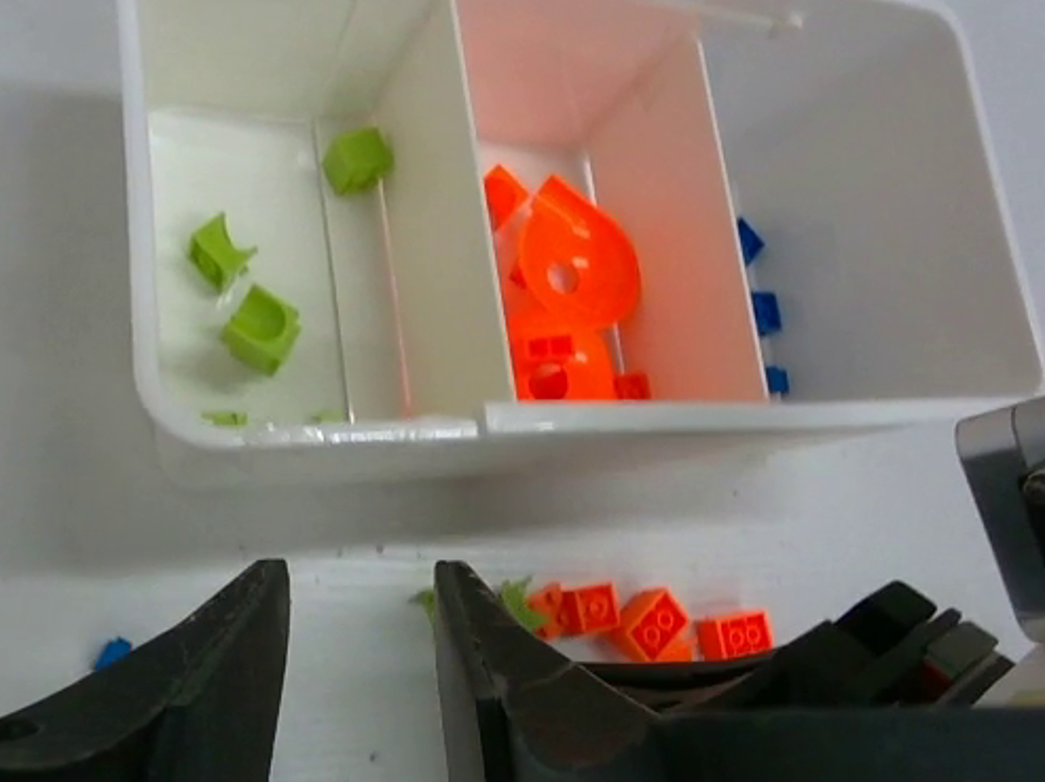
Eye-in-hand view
where is the green lego at (261, 332) relative to the small orange lego at (735, 635) in camera left/right, up/down, forward/back terms? (Unit: centimeters) -> 15.9 cm left / 9.7 cm up / 6.1 cm back
Horizontal position check: is the blue lego at (773, 311) right or left of the green lego at (261, 332) in the image? -> Right
On screen, is the small orange lego at (735, 635) positioned down or up compared with the blue lego at (773, 311)? -> Down
Please say whether the green lego at (261, 332) is narrow enough for gripper fingers that open to 3 cm. Return a boolean. -> True
